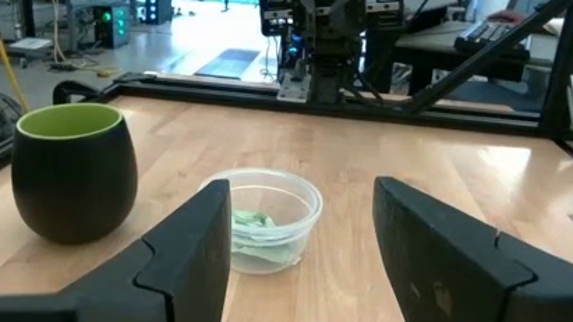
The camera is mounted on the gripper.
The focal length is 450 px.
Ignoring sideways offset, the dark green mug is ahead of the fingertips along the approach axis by 22.0 cm.
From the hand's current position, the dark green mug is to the left.
